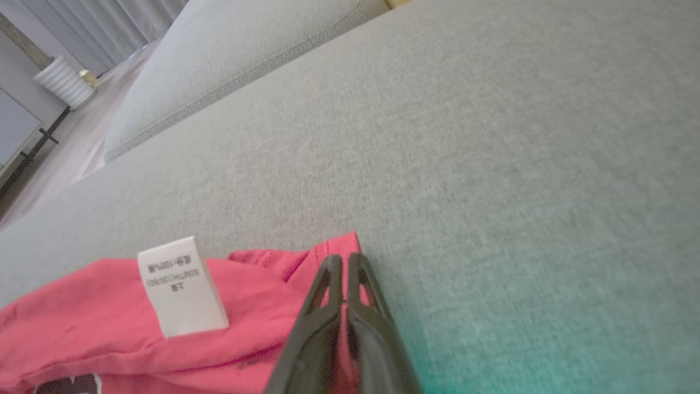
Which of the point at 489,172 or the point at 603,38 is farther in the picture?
the point at 603,38

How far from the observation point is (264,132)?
244 millimetres

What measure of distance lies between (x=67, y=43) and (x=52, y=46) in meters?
0.240

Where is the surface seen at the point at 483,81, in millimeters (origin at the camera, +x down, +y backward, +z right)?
(-61, -186, 71)

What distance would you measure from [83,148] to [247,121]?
7.749ft

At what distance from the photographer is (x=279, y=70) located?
13.32 inches

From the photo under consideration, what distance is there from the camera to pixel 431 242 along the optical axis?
13.4 cm

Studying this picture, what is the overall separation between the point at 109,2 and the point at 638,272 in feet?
14.047

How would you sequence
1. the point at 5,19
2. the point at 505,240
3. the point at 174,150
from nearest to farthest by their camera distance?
the point at 505,240
the point at 174,150
the point at 5,19

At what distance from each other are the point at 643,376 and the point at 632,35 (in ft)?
0.532

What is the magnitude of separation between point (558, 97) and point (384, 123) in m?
0.084

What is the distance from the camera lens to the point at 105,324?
13.5cm

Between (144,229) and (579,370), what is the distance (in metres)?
0.251

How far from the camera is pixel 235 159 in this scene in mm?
235

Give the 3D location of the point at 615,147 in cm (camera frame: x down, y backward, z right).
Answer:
(-1.9, -13.1, 10.3)

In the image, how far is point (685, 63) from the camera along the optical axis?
145 millimetres

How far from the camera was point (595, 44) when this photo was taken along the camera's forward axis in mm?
174

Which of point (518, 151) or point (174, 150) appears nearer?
point (518, 151)

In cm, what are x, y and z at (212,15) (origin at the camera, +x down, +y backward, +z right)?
(-35.7, -68.8, -27.4)

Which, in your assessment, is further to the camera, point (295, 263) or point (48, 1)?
point (48, 1)

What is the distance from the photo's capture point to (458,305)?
0.376ft

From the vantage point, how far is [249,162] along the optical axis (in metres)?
0.224

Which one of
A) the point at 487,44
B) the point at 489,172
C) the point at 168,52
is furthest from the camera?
the point at 168,52
